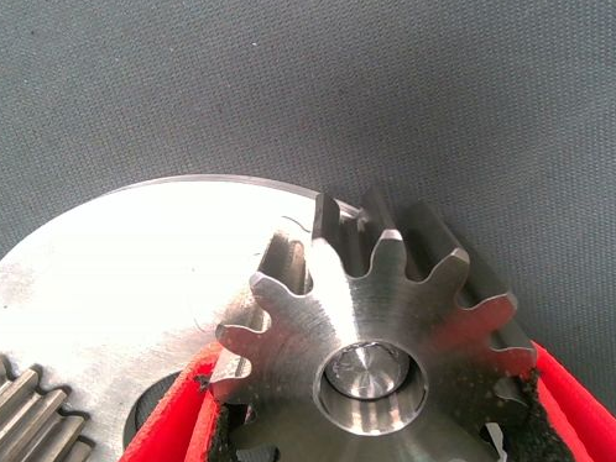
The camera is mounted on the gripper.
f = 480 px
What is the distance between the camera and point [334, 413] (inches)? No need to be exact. 3 inches from the camera.
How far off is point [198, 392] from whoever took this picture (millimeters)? 76 millimeters, roughly.
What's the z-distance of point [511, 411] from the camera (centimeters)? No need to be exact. Somewhere near 7 centimeters.
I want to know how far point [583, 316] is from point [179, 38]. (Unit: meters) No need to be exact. Best guess: 0.11 meters.
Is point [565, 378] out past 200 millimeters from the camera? nope
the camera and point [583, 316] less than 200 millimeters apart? yep
